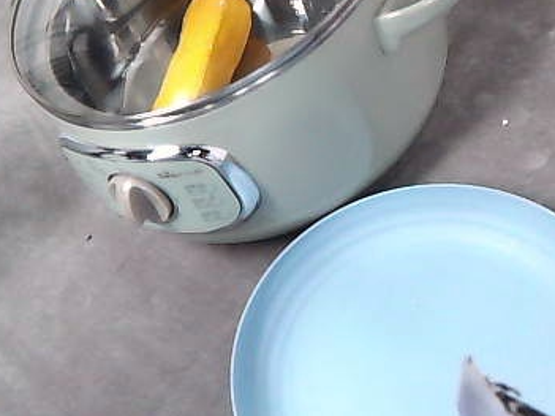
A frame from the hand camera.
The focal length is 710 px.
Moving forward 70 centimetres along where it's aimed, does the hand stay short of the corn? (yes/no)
No
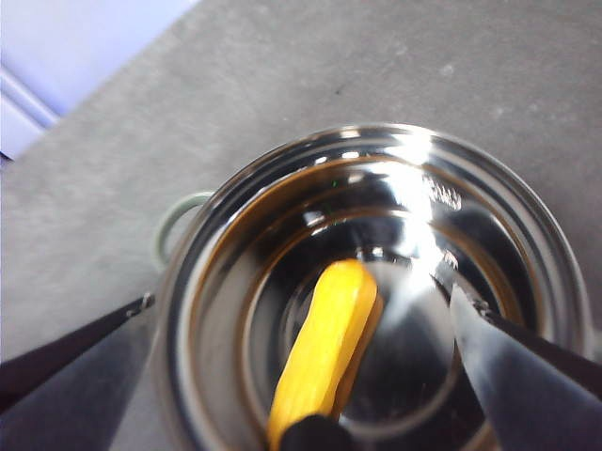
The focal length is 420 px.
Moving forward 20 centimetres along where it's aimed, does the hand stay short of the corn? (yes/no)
No
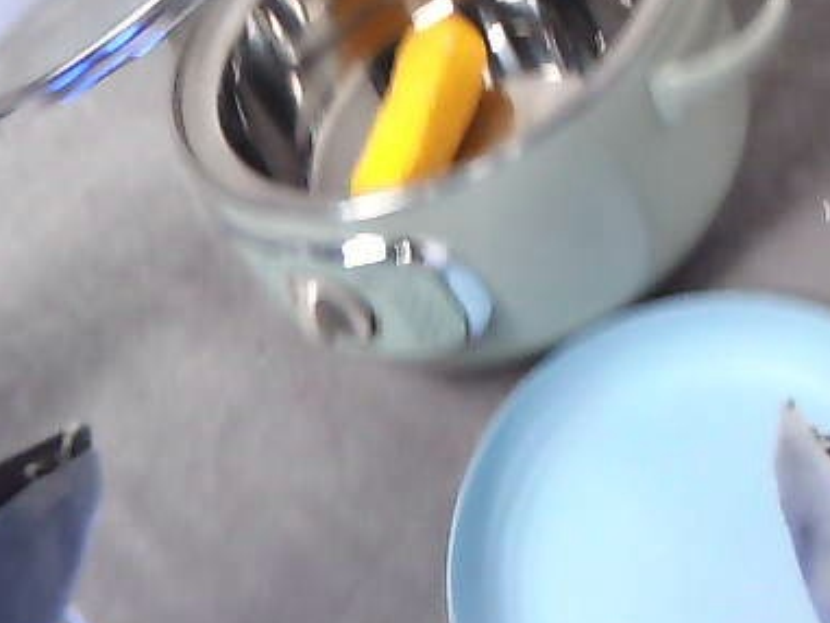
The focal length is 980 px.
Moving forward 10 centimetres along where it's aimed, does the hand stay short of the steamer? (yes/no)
Yes
